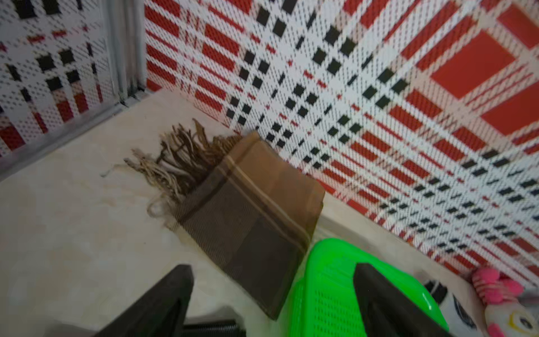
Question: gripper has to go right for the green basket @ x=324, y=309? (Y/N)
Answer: Y

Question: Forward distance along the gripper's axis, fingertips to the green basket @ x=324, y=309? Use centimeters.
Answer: 12.4

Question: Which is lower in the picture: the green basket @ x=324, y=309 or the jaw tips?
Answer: the green basket @ x=324, y=309

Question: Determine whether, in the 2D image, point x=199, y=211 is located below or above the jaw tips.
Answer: above

